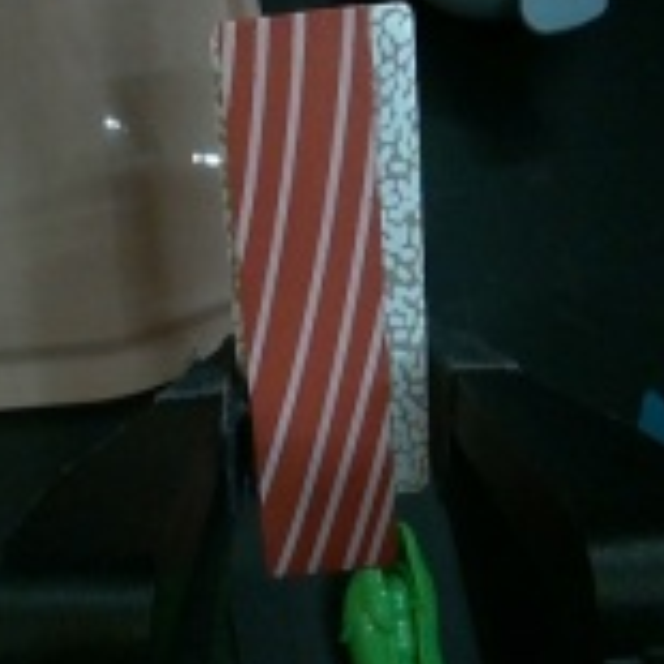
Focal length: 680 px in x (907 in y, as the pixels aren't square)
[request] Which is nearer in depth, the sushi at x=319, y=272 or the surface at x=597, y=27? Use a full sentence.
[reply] Comparing how far the sushi at x=319, y=272 and the surface at x=597, y=27 are from the camera, the nearer is the sushi at x=319, y=272.
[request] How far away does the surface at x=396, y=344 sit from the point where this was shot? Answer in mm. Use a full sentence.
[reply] The surface at x=396, y=344 sits 121 mm from the camera.
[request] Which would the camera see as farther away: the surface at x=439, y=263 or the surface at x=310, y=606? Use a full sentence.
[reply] Looking at the surface at x=439, y=263 and the surface at x=310, y=606, the one further back is the surface at x=439, y=263.
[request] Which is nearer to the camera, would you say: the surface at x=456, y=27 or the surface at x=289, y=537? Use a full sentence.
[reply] From the camera's viewpoint, the closer of the surface at x=456, y=27 and the surface at x=289, y=537 is the surface at x=289, y=537.
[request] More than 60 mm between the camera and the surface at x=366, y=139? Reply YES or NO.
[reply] YES
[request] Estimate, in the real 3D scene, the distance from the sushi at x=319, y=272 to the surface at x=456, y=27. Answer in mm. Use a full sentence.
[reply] Measured in 3D, the distance from the sushi at x=319, y=272 to the surface at x=456, y=27 is 232 mm.
